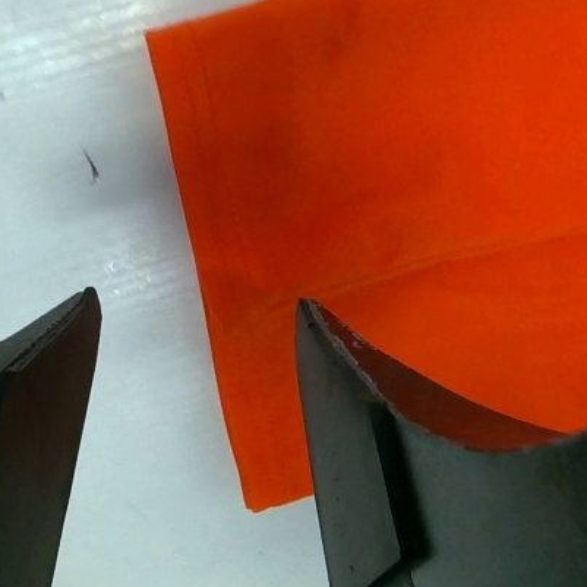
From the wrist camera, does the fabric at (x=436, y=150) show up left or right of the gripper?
Right.
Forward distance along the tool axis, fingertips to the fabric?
8 centimeters more.
